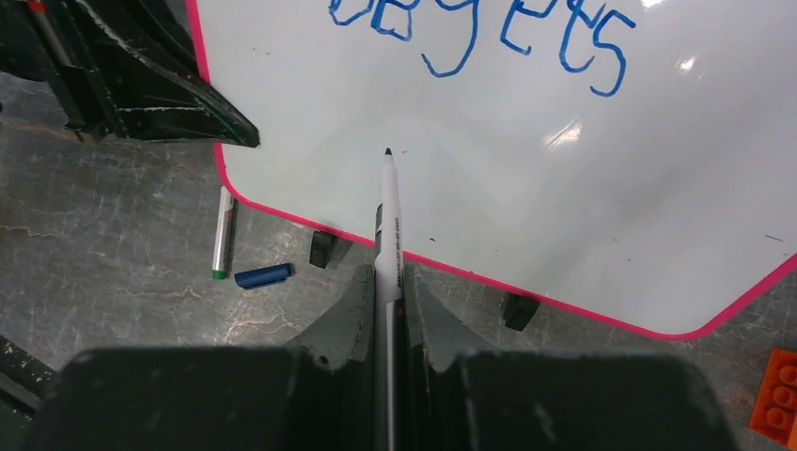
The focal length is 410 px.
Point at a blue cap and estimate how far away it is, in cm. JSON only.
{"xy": [253, 279], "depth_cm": 31.1}
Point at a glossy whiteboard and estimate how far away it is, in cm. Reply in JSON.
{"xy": [585, 119], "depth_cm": 19.8}
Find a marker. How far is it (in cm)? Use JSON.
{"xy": [225, 201], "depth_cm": 31.6}
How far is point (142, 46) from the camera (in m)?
0.22
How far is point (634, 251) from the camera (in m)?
0.24
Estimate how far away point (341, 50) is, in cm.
21.0
